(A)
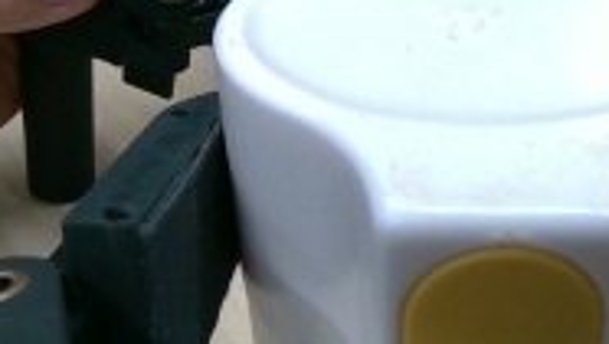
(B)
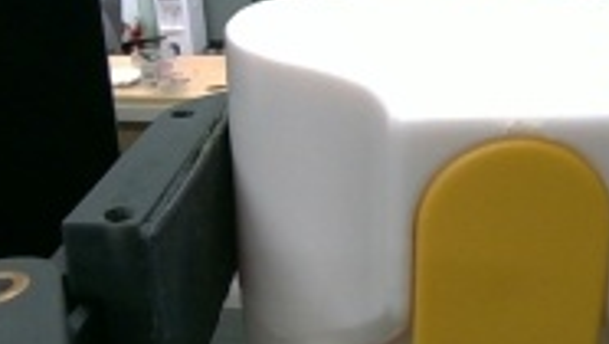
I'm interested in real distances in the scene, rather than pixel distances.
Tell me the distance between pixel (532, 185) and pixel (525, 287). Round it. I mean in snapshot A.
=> 1 centimeter
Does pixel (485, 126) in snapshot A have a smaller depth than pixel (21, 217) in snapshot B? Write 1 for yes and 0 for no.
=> 1
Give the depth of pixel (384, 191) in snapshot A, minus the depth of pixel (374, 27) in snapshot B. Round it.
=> -2 centimeters
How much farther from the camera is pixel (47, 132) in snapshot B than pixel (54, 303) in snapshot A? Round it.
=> 120 centimeters
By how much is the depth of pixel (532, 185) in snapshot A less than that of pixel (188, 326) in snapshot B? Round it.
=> 2 centimeters
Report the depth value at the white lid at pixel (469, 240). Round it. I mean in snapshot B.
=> 7 centimeters
